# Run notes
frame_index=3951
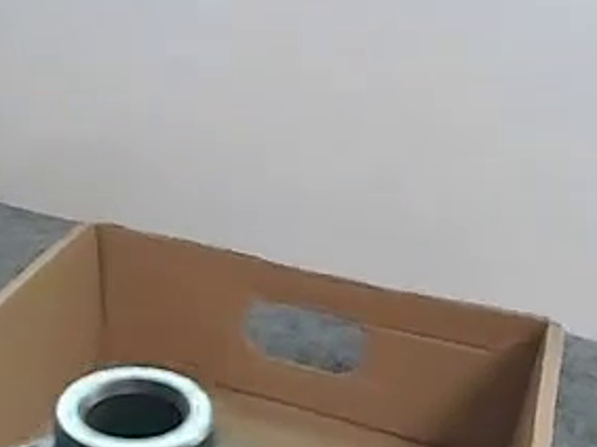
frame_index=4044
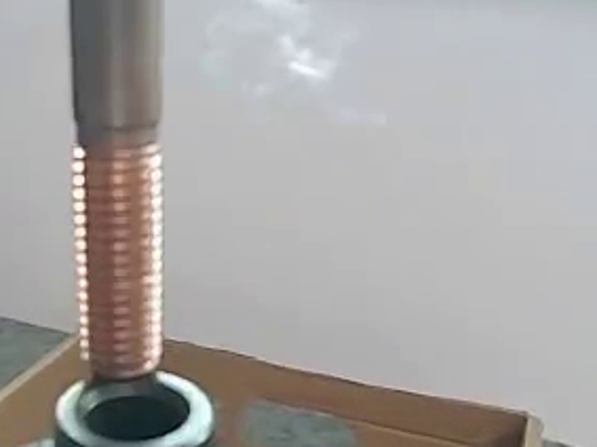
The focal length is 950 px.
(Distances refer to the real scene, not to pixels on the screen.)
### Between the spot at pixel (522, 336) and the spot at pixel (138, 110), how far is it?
38.5cm

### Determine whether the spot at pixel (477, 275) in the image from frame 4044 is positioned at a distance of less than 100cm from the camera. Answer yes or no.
Yes

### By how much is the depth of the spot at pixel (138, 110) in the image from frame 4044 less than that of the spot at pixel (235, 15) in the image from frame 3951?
34.3cm

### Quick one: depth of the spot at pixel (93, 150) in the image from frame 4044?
10.1cm

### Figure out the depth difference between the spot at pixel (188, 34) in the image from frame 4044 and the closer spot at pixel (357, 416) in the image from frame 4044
8.1cm

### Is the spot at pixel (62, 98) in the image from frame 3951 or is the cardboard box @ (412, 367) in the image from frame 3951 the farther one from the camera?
The spot at pixel (62, 98) in the image from frame 3951

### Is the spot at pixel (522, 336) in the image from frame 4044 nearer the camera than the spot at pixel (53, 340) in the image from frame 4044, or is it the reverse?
The spot at pixel (522, 336) in the image from frame 4044

